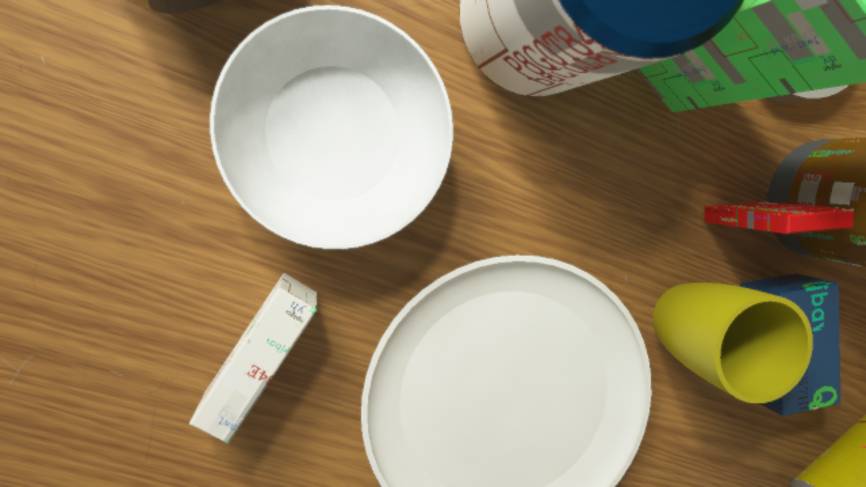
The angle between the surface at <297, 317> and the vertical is 90°.
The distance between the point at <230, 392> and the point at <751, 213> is 0.247 metres.
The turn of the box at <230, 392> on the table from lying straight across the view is 56°.
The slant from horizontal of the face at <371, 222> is 61°.
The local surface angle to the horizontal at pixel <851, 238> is 90°.
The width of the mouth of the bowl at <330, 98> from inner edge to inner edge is 0.092 metres.
